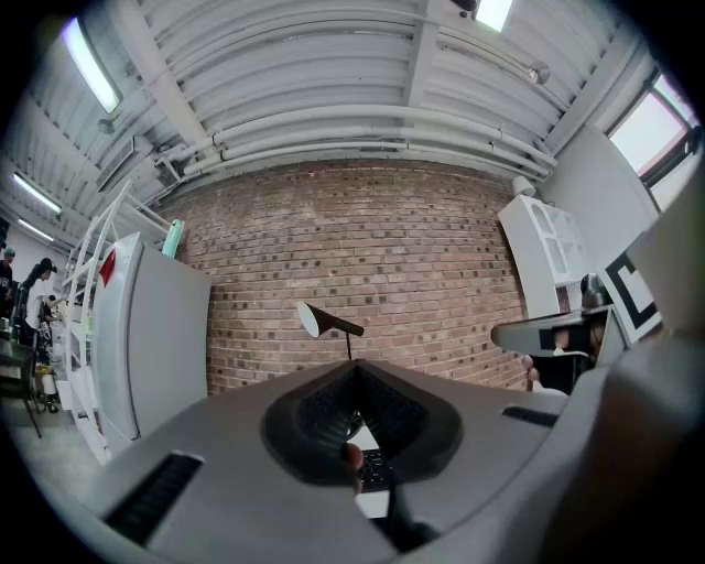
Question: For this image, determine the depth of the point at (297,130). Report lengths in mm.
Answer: 943 millimeters

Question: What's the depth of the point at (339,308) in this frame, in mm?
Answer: 886 millimeters

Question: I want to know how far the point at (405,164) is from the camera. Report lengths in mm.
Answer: 1226 millimeters

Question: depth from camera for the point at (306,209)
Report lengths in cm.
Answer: 106.3 centimeters

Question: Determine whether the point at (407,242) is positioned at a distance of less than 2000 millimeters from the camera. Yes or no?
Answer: yes

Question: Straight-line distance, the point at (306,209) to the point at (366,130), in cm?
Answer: 74.1 centimeters

